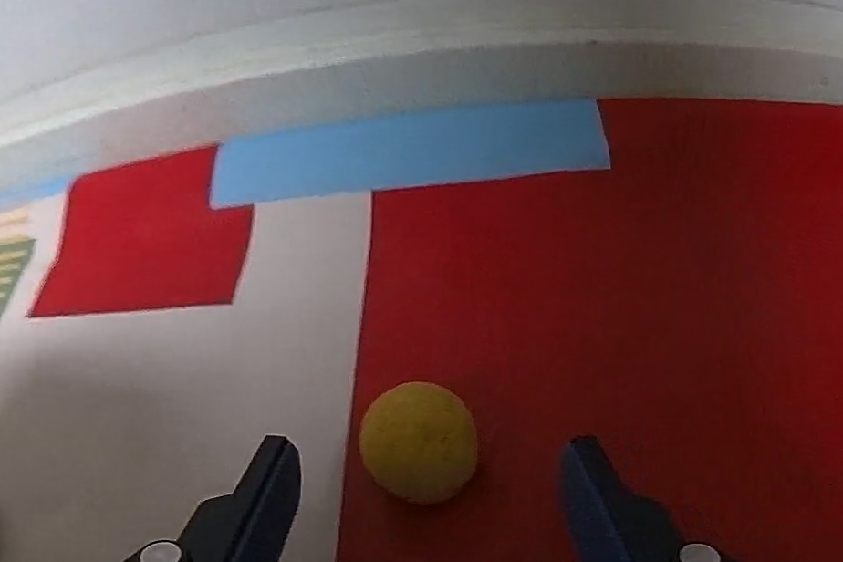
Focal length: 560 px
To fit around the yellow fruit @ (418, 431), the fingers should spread 28 millimetres.
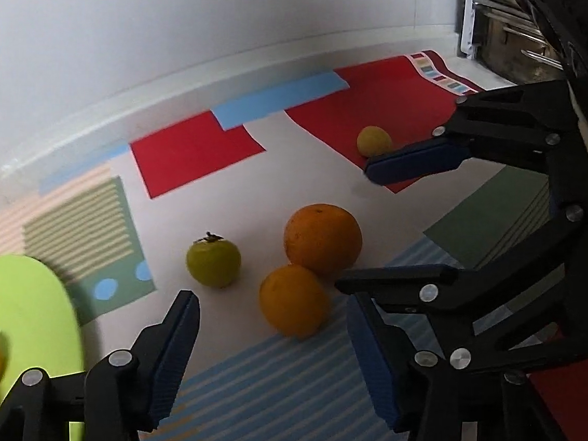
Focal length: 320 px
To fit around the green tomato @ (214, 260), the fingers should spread 30 millimetres.
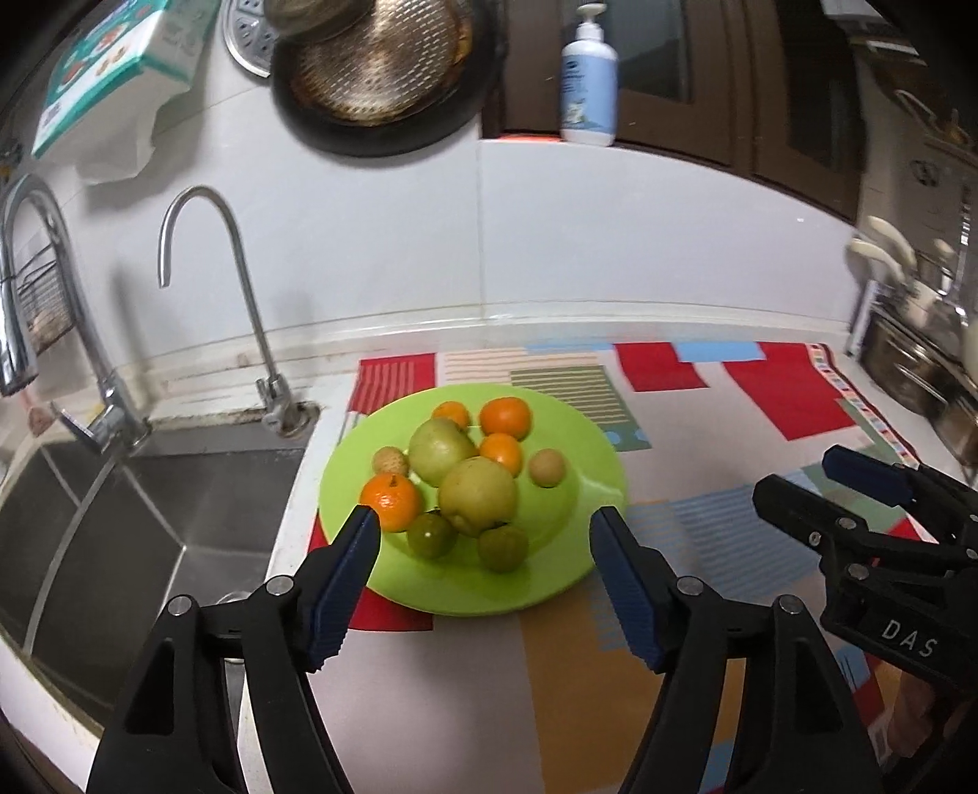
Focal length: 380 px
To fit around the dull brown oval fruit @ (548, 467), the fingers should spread 28 millimetres.
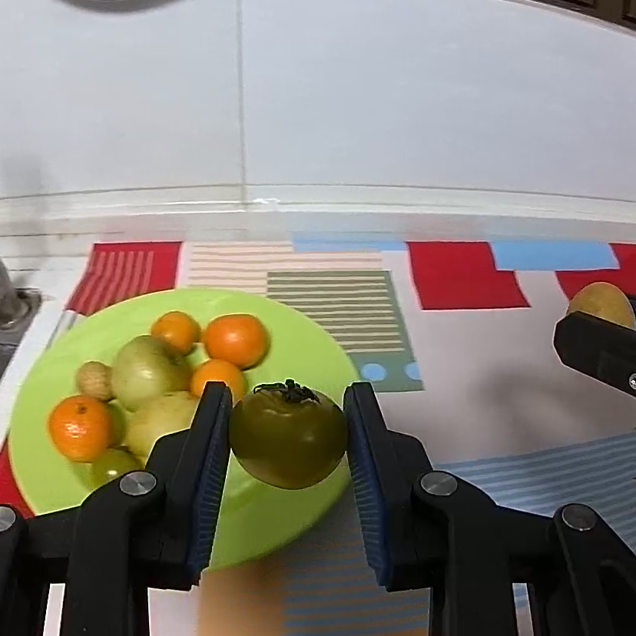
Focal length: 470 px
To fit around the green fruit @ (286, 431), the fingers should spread 29 millimetres.
